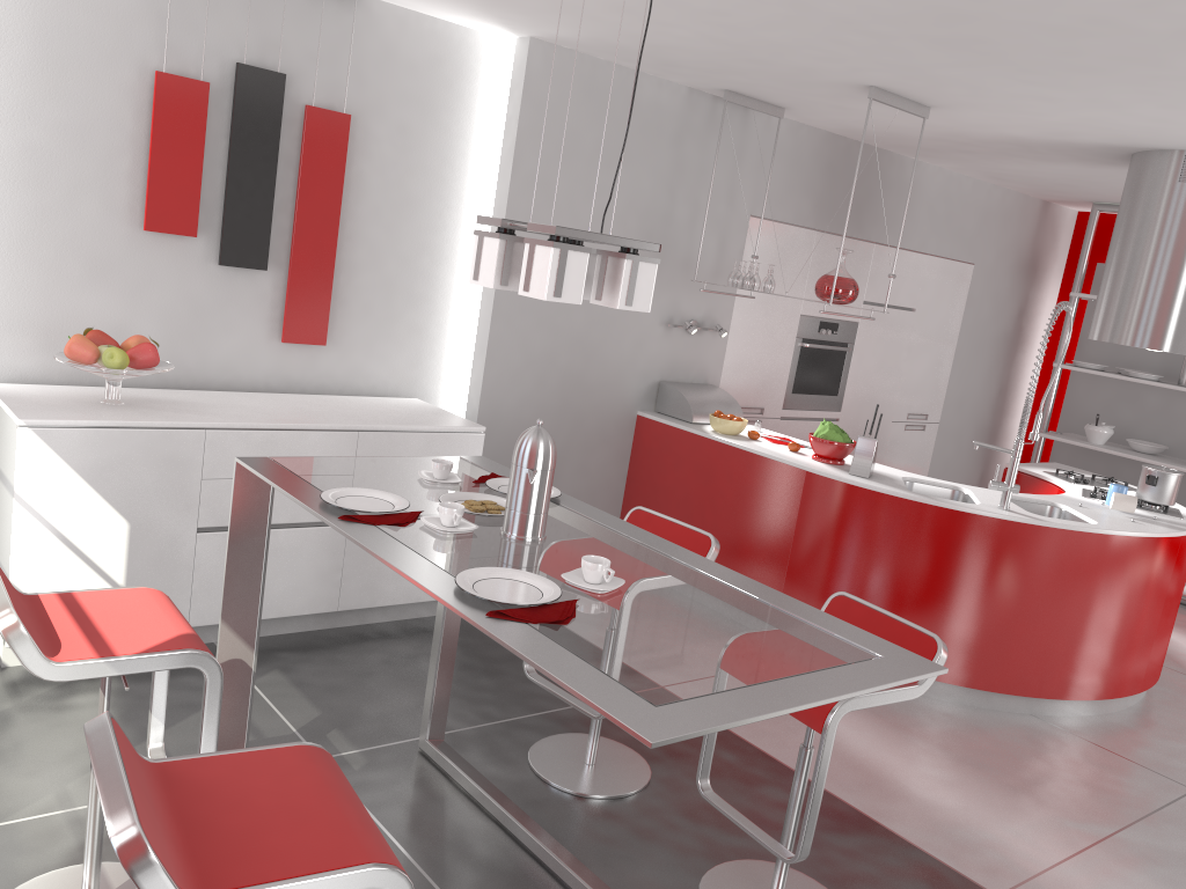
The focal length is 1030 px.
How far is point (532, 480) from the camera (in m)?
2.410
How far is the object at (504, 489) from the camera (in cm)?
289.1
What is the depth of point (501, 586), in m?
2.050
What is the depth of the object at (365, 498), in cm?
251.4
